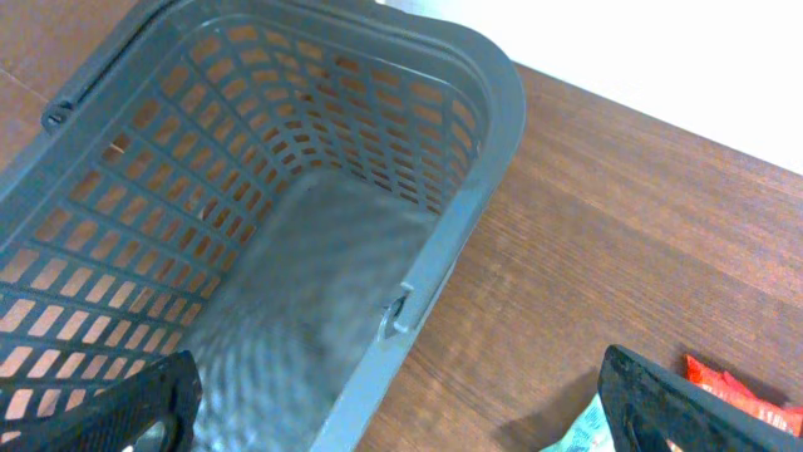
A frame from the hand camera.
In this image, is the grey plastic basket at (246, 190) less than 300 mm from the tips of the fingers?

No.

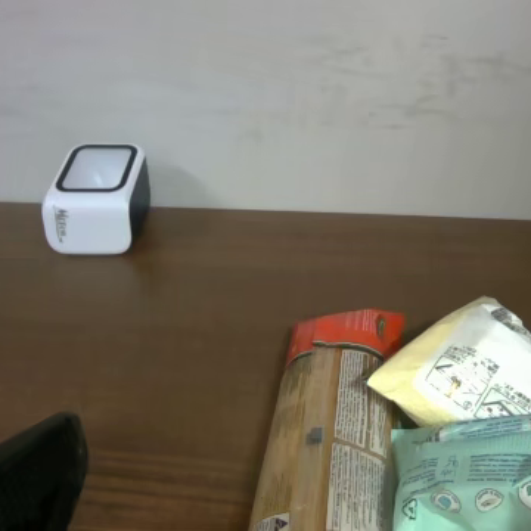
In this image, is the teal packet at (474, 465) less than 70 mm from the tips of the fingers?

No.

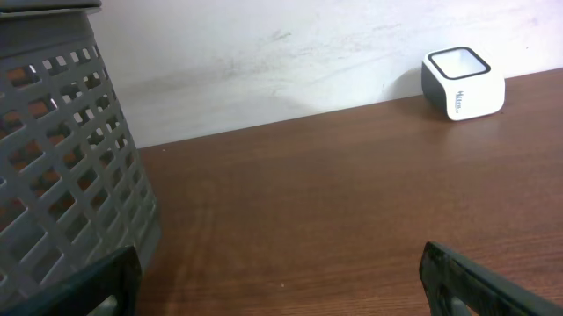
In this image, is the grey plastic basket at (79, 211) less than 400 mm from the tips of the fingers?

Yes.

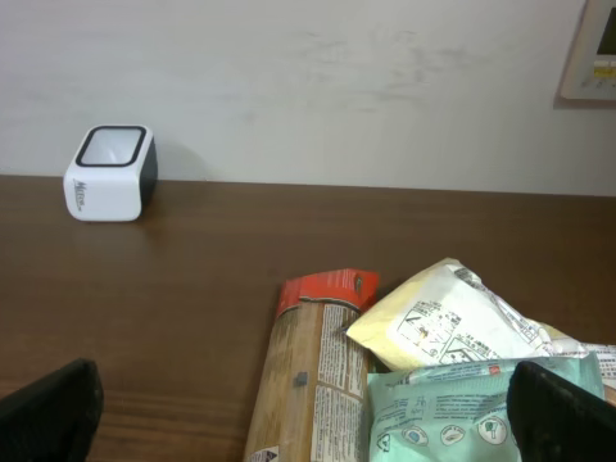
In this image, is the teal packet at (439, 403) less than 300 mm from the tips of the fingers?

Yes.

